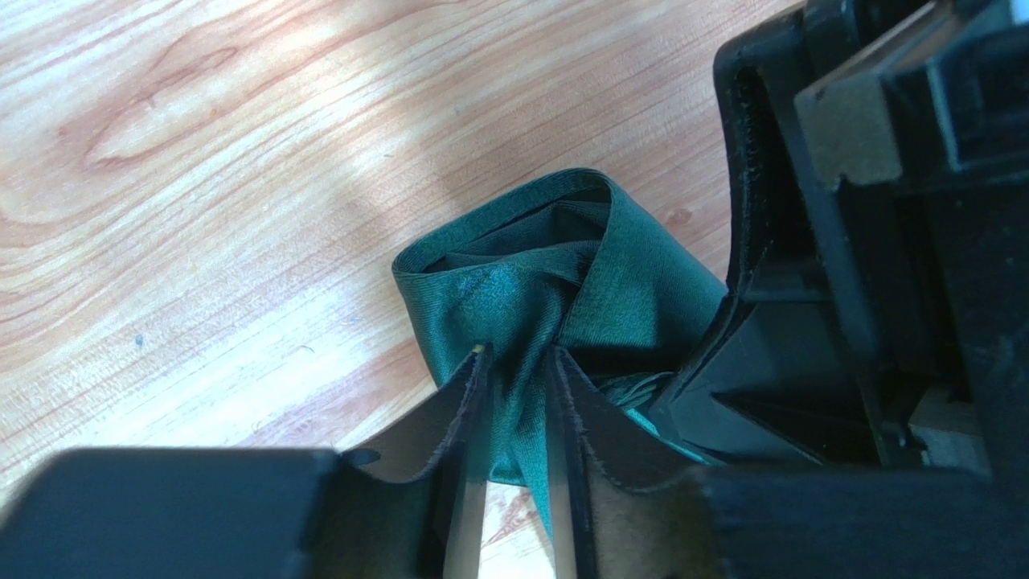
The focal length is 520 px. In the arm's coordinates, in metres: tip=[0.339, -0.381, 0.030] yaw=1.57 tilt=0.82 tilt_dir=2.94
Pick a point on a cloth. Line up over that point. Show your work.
Cloth: at (559, 270)
Spot straight below the gripper: (519, 361)
Offset right in the image: about 0.009 m
Offset up in the image: about 0.026 m
Image right, in the arm's axes = (cos(yaw), sin(yaw)) = (cos(1.57), sin(1.57)) = (0.001, 1.000)
Image up, in the arm's axes = (-sin(yaw), cos(yaw)) = (-1.000, 0.001)
Move = offset right * image right + offset up * image up = 0.009 * (0.001, 1.000) + 0.026 * (-1.000, 0.001) = (-0.026, 0.009) m
New position = tip + move = (0.339, -0.381) + (-0.026, 0.009) = (0.313, -0.372) m
Length of the move = sqrt((-0.026)^2 + 0.009^2) = 0.028 m
Lined up to begin with (within 0.02 m)? 0.028 >= 0.02, so no
